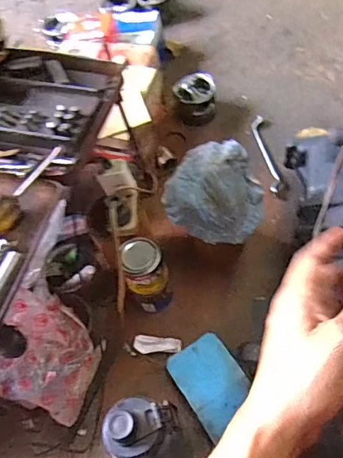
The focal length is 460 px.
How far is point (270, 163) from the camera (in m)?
1.011
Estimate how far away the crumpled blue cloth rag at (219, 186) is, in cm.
74.9
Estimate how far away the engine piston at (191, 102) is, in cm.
109.6
